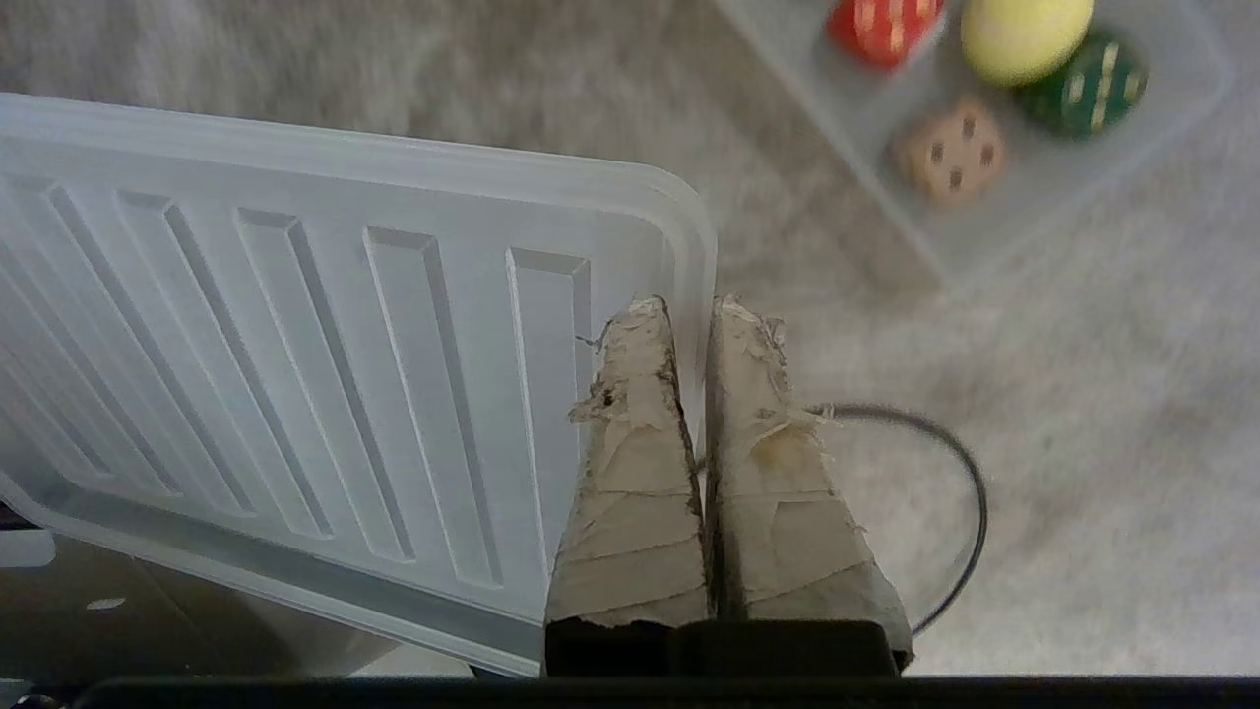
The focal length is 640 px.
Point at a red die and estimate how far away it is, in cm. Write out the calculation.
Position in the image: (894, 32)
Endpoints: (828, 33), (928, 33)
Span in the image = 928 − 828 = 100 px
Physical span ≈ 5.6 cm
Depth = focal length × physical span ÷ span in the image = 640 × 5.6 ÷ 100 = 35.8 cm
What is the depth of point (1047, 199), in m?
0.418
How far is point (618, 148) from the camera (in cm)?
42.1
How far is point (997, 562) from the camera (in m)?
0.543
